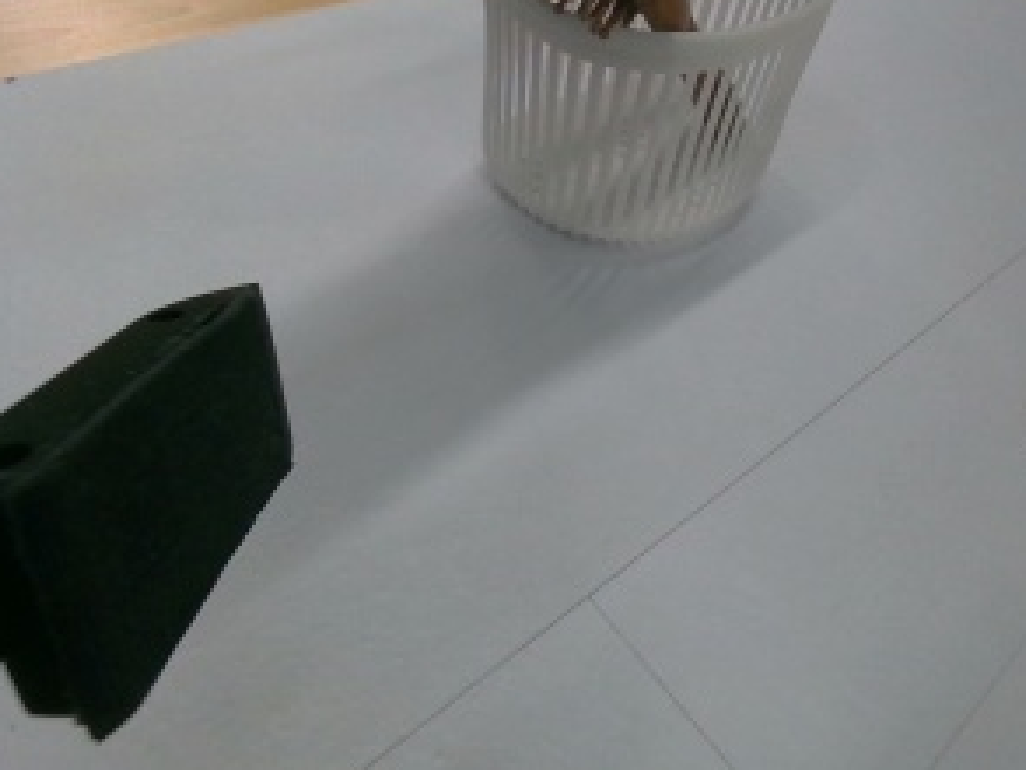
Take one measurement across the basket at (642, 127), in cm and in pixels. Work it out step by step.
Physical span ≈ 11.1 cm
Opposite edges: (484, 103), (789, 103)
Span in pixels = 789 - 484 = 305 px
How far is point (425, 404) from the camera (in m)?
0.241
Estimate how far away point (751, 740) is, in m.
0.198
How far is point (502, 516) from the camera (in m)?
0.223
